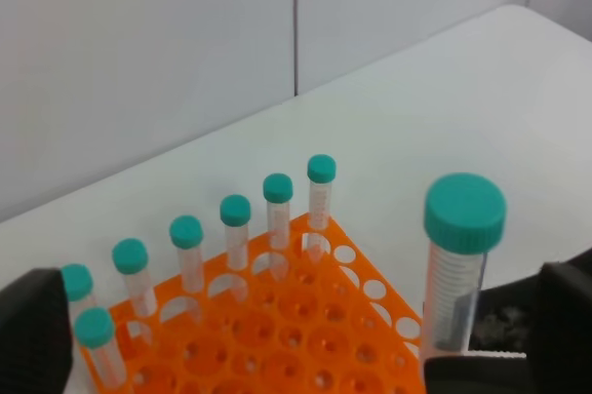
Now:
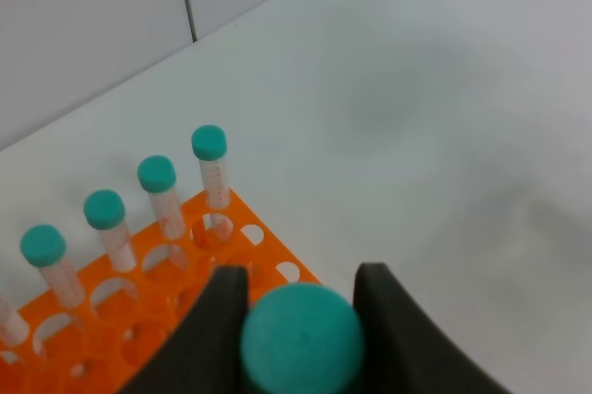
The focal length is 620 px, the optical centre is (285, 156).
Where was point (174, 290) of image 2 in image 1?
[276, 293]
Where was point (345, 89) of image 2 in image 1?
[427, 149]
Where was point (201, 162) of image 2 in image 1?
[312, 185]
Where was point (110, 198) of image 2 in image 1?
[240, 201]
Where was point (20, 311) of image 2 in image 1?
[155, 288]
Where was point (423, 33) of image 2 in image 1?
[501, 109]
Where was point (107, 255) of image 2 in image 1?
[226, 254]
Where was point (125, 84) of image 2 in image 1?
[235, 125]
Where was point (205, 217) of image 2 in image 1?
[304, 236]
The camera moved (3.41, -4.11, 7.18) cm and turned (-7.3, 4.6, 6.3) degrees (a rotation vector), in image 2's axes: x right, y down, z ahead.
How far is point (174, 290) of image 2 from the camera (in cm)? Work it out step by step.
Match in image 1: (276, 293)
Lens distortion: small
With the camera's turn undone = (276, 293) rotated by (7.3, -4.6, -6.3) degrees = (237, 215)
Disparity in y = 215 − 290 = -75 px
Pixels from centre = 215 − 156 = 59 px
Depth = (focal length × move down − pixels from centre × move ahead) ÷ disparity = (620 × (-4.11) − 59 × 7.18) ÷ (-75) = (-2548.2 − 423.62) ÷ (-75) = -2971.82 ÷ (-75) = 39.6 cm
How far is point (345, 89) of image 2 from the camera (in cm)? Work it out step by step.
Match in image 1: (427, 149)
Lens distortion: small
With the camera's turn undone = (427, 149) rotated by (7.3, -4.6, -6.3) degrees = (371, 57)
Disparity in y = 57 − 89 = -32 px
Pixels from centre = 57 − 156 = -99 px
Depth = (focal length × move down − pixels from centre × move ahead) ÷ disparity = (620 × (-4.11) − (-99) × 7.18) ÷ (-32) = (-2548.2 − (-710.82)) ÷ (-32) = -1837.38 ÷ (-32) = 57.4 cm
